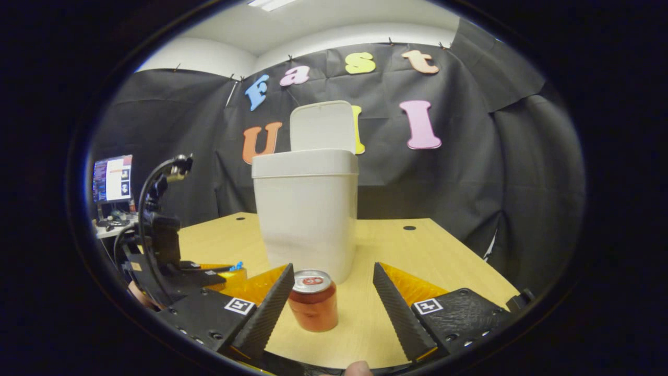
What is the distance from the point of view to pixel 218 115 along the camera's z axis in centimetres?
97.7

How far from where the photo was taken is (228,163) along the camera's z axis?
1.021 m

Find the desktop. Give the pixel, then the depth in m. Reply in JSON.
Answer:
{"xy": [433, 261], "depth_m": 0.346}

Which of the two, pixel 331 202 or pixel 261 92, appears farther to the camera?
pixel 261 92

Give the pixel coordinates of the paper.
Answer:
(239, 266)

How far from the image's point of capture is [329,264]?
0.294 meters

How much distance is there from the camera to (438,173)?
0.658 m

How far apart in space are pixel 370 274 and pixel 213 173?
1297 millimetres

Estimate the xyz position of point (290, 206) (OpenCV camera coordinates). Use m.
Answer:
(-0.078, 0.021, 0.280)

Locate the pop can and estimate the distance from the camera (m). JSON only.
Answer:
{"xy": [313, 307], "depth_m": 0.144}

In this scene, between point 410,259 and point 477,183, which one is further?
point 477,183

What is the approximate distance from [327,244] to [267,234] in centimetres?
12.3

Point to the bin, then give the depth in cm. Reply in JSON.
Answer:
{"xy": [308, 208], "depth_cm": 27.5}

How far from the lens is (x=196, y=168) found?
2.883 ft

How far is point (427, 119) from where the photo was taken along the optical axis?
2.045ft

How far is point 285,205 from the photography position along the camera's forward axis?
0.925 feet

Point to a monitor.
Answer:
(111, 178)

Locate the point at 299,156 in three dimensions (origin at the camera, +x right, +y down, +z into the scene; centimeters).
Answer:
(-6.0, -7.2, 26.3)

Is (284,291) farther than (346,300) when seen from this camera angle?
No

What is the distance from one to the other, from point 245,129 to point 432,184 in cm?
123.2

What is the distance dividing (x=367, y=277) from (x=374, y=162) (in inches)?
22.67

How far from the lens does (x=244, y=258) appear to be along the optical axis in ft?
1.280
